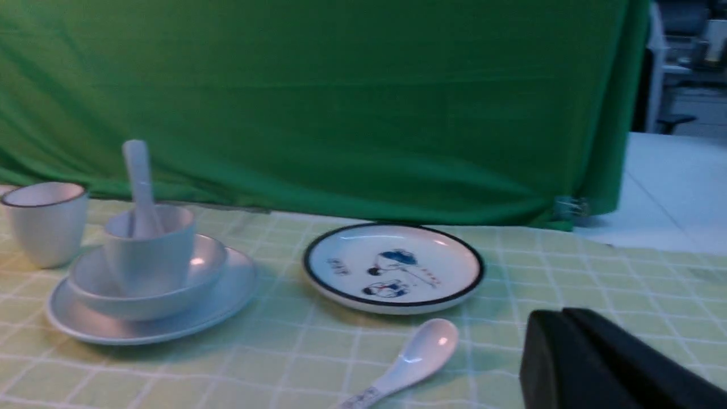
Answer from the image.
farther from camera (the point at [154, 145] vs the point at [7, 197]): The point at [154, 145].
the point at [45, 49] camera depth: 0.681 metres.
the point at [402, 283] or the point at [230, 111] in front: The point at [402, 283].
